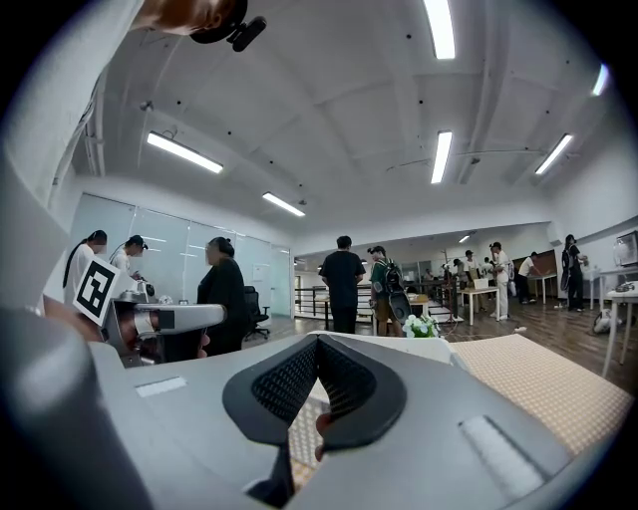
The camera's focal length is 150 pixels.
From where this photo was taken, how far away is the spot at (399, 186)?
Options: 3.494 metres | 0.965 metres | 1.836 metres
3.494 metres
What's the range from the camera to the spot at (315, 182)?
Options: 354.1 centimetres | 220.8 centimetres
354.1 centimetres
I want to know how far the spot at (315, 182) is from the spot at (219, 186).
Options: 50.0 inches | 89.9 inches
89.9 inches
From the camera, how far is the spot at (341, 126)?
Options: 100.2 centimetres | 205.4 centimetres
205.4 centimetres
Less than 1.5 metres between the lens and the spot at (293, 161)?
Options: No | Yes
No
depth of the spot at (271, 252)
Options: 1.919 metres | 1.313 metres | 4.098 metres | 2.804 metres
4.098 metres
